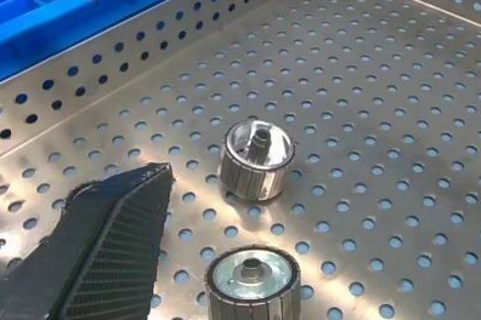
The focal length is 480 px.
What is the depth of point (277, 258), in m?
0.20
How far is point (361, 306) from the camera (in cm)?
21.2
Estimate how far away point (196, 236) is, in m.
0.24
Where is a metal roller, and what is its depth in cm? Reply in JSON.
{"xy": [253, 280], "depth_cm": 18.7}
